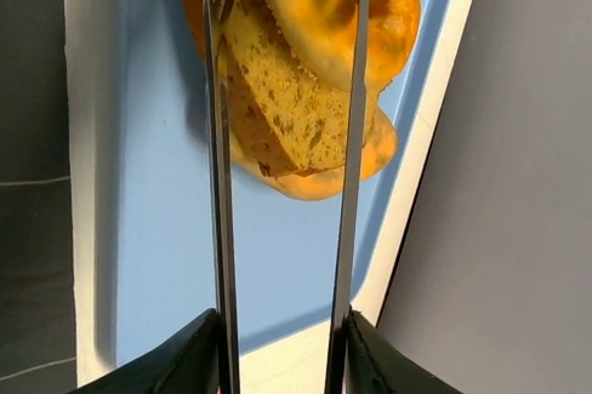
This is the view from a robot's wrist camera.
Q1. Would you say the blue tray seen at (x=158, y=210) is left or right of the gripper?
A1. Left!

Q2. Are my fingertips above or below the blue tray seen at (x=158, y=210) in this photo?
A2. The fingertips appear below the blue tray seen at (x=158, y=210) in the photo.

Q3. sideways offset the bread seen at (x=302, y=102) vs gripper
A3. Something like 0.6 centimeters to the right.

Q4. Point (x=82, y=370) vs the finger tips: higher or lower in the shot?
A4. In the shot, point (x=82, y=370) appears lower than the finger tips.

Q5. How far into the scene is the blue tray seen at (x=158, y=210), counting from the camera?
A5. About 24.1 centimeters.

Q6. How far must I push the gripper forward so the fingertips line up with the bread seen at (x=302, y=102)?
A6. 10.1 centimeters in the pointing direction.

